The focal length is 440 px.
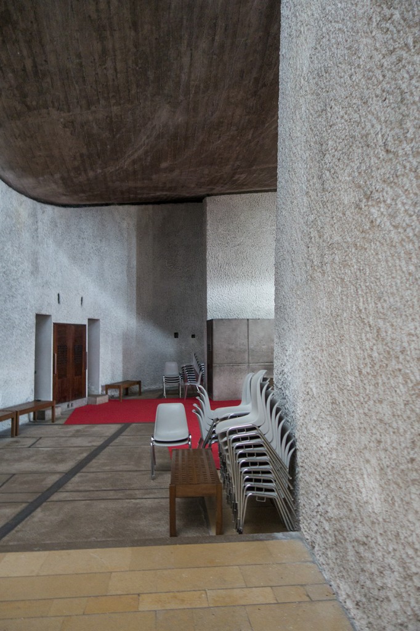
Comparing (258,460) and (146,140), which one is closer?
(258,460)

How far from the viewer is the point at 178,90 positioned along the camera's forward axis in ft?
17.2

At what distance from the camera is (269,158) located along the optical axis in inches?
275

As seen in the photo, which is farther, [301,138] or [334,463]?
[301,138]

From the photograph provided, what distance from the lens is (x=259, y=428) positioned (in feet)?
12.2

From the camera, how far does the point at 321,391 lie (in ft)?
7.24

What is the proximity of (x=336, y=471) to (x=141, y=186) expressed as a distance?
6471 millimetres

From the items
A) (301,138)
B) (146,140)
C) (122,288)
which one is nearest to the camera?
(301,138)

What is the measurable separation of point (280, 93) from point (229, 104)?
7.30 feet

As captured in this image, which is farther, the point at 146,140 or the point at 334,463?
the point at 146,140

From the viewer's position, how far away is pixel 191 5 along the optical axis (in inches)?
168

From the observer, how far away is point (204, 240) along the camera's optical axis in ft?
32.9

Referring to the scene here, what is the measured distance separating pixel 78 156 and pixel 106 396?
5.31 meters

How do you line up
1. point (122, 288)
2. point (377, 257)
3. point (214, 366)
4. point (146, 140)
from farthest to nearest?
point (122, 288), point (214, 366), point (146, 140), point (377, 257)

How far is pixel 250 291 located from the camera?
9586mm

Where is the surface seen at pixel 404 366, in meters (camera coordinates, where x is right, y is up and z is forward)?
(0.56, -0.15, 1.29)

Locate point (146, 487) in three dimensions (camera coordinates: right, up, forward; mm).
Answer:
(-591, -1596, 4125)

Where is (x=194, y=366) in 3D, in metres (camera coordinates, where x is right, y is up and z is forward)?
(-0.39, -1.27, 11.02)

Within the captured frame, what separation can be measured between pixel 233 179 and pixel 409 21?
22.1 feet

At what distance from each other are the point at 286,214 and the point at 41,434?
5.11m

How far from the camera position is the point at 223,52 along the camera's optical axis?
15.7 ft

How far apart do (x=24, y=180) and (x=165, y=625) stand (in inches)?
257

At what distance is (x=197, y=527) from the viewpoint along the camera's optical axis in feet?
10.5
